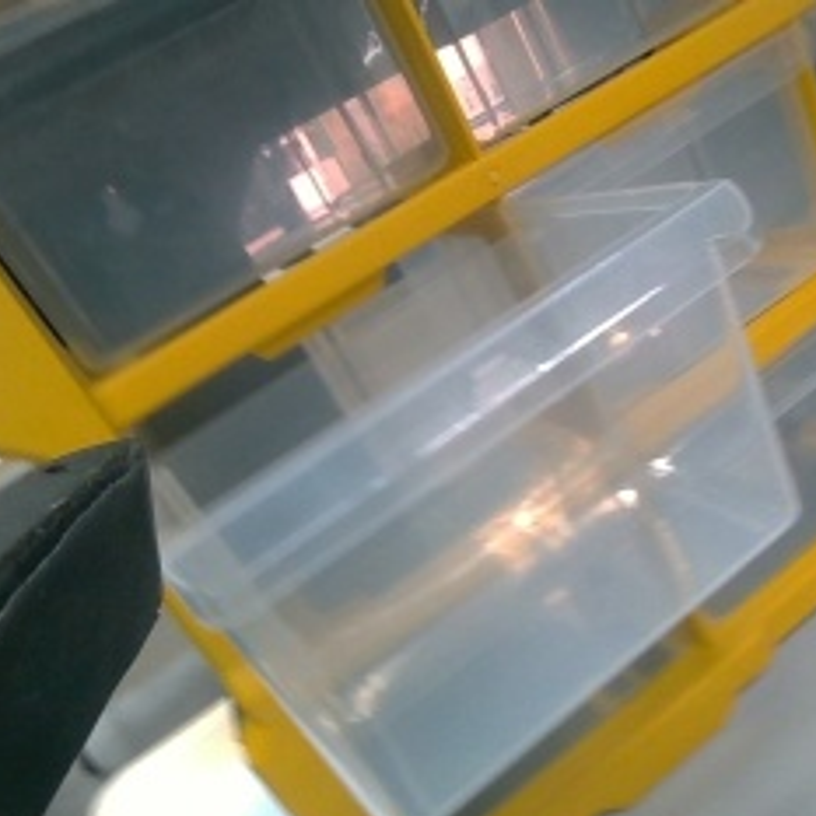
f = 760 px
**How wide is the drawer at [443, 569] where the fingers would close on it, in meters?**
Just about 0.113 m.

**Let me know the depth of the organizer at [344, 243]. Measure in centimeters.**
It's 19.9 cm away.

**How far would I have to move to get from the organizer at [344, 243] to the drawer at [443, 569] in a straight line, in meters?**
roughly 0.093 m

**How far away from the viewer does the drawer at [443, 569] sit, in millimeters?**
151 mm.

